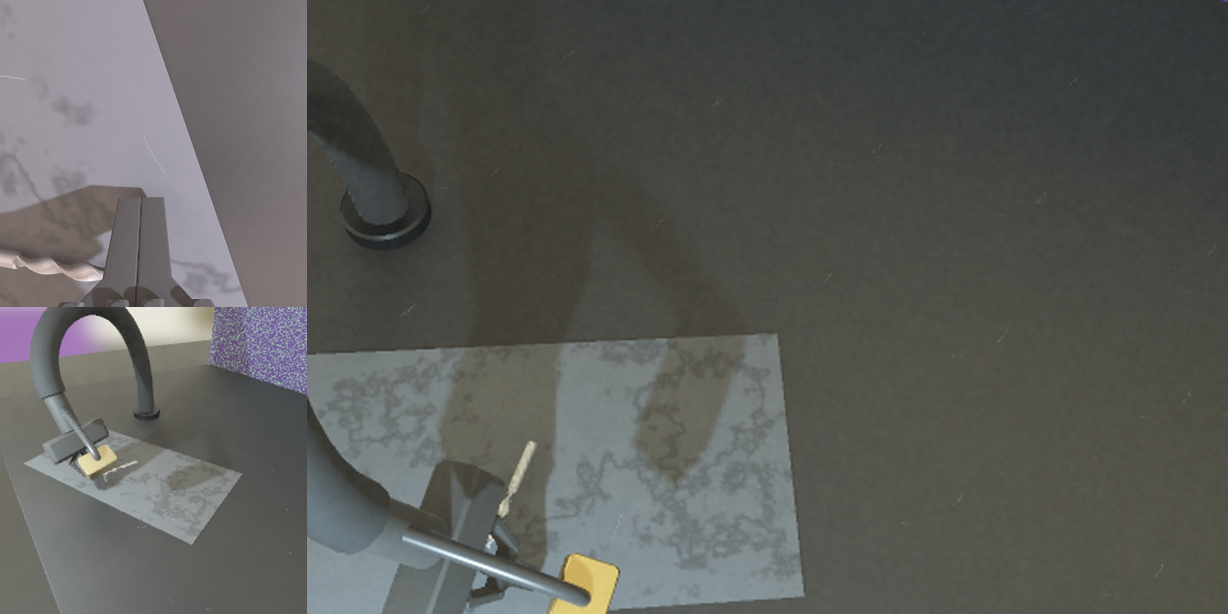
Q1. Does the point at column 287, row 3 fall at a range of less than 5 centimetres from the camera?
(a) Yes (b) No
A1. b

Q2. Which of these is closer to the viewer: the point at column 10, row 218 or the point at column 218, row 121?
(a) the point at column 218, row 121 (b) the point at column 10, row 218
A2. a

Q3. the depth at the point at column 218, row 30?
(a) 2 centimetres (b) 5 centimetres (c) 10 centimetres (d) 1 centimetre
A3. c

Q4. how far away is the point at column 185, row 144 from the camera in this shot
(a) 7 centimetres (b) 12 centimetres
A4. b

